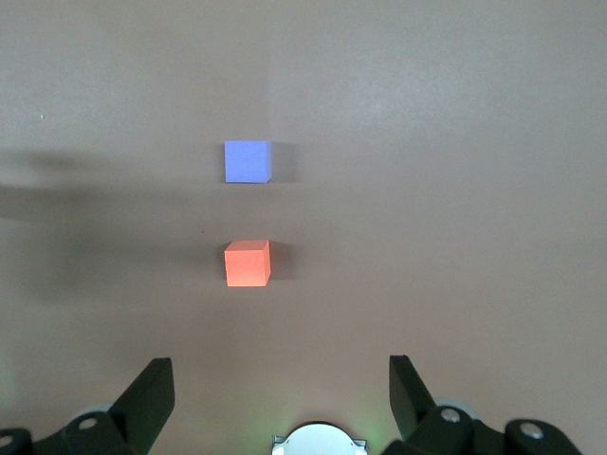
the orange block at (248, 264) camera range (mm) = 576
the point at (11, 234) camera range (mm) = 645
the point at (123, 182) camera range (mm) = 612
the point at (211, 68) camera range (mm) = 560
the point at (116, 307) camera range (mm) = 672
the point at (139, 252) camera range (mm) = 642
